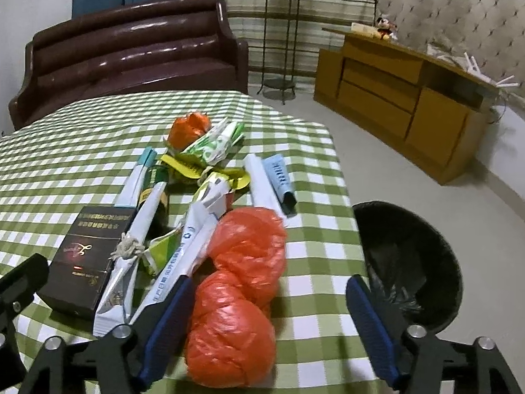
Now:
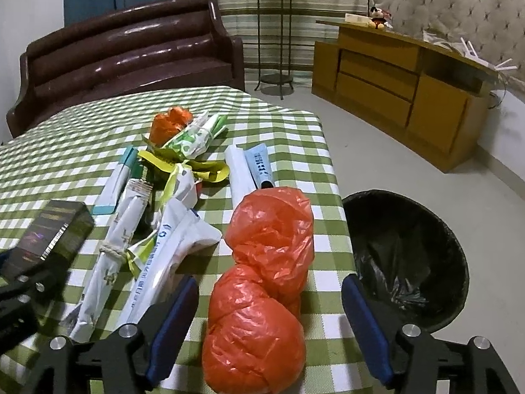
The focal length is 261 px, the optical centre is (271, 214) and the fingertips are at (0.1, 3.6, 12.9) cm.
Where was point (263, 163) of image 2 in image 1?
[283, 173]
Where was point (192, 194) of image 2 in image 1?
[222, 201]
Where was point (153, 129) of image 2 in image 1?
[173, 132]
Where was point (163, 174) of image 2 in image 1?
[184, 178]
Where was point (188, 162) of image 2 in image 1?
[212, 168]
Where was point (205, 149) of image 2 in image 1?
[225, 156]
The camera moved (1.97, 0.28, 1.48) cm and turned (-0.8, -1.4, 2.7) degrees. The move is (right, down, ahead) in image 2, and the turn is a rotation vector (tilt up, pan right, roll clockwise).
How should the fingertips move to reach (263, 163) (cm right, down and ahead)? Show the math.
Same point in image 1: (283, 173)
Lens distortion: small
With the camera's turn undone = (283, 173) rotated by (0.8, 1.4, -2.7) degrees = (287, 169)
Shift in x = 287 - 263 = 24 px
Pixels from centre = 287 - 271 = 16 px
Depth = (focal length × move right - pixels from centre × move ahead) / shift = (261 × 1.97 - 16 × 1.48) / 24 = (514.17 - 23.68) / 24 = 490.49 / 24 = 20.4 cm
Right of the camera = (x - centre x) × depth / focal length = (263 - 271) × 20.4 / 261 = -0.6 cm
Down from the camera = (y - centre y) × depth / focal length = (163 - 214) × 20.4 / 261 = -4.0 cm
Offset = (right, down, depth) - fingertips = (-0.6, -4.0, 20.4) - (0.1, 3.6, 12.9) = (-0.7, -7.6, 7.5) cm
Would closing now pinch that exact spot? no
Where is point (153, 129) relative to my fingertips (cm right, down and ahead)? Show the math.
Same point in image 1: (173, 132)
Lens distortion: too large to triangulate
Depth by eye ≈ 23.8 cm
Right of the camera ≈ -12.1 cm
Down from the camera ≈ -8.7 cm
Offset = (right, down, depth) - fingertips = (-12.1, -8.7, 23.8) - (0.1, 3.6, 12.9) = (-12.2, -12.3, 10.9) cm
Would closing now pinch that exact spot? no
